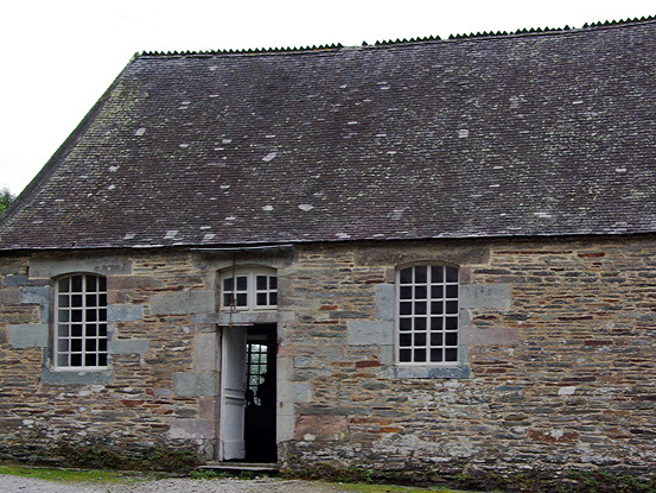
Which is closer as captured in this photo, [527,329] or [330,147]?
[527,329]

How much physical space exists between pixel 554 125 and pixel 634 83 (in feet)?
5.44

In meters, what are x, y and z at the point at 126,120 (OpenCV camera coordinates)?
(-3.75, -2.34, 20.42)

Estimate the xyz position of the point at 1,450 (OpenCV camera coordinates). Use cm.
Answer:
(-520, 325, 1749)

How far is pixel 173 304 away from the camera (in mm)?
17183

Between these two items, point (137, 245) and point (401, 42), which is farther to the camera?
point (401, 42)

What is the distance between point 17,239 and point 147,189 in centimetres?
228

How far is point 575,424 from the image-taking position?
50.5 ft

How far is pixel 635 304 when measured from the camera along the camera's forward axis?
50.7 ft

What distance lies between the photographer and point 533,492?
606 inches

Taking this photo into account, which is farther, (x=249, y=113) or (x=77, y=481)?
(x=249, y=113)

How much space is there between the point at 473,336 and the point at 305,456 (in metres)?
3.09

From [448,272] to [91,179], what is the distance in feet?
21.9

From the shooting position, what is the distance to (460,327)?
16.1m

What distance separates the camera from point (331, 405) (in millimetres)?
16391

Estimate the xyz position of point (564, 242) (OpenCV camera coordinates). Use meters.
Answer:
(3.42, -0.05, 15.82)

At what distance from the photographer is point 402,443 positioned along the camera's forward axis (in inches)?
630

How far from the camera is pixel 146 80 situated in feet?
70.8

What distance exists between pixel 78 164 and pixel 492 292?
8.00 meters

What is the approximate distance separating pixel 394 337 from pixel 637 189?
13.9 ft

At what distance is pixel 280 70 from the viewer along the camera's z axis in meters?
21.3
